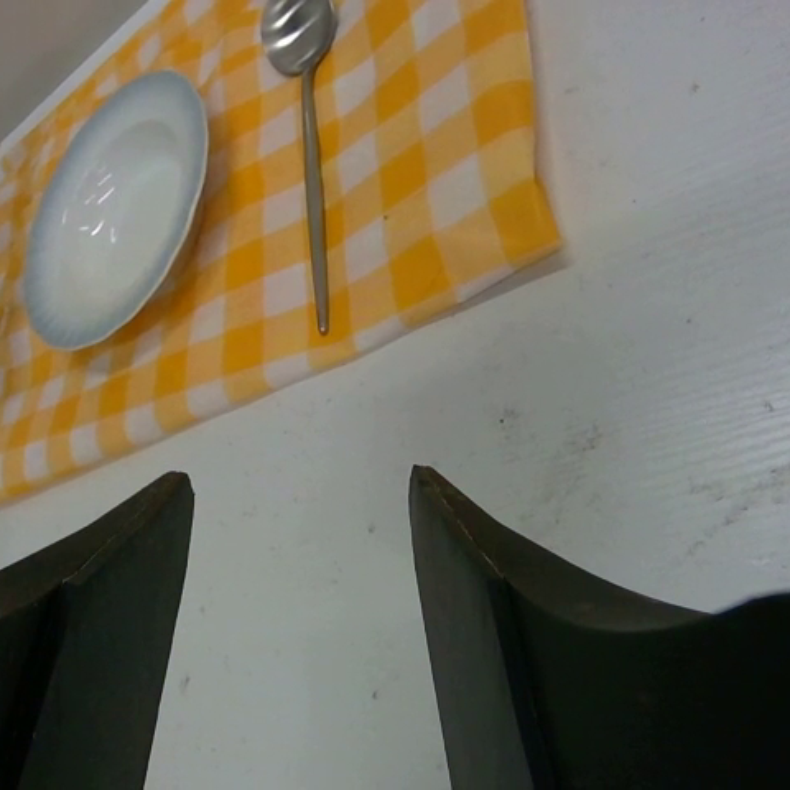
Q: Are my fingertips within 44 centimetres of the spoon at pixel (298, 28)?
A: yes
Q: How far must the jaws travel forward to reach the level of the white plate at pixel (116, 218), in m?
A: about 0.289 metres
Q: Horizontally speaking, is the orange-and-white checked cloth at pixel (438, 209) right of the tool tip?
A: yes
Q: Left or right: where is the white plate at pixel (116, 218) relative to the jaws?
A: left
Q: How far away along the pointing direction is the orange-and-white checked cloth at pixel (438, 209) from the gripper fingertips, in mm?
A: about 147 millimetres
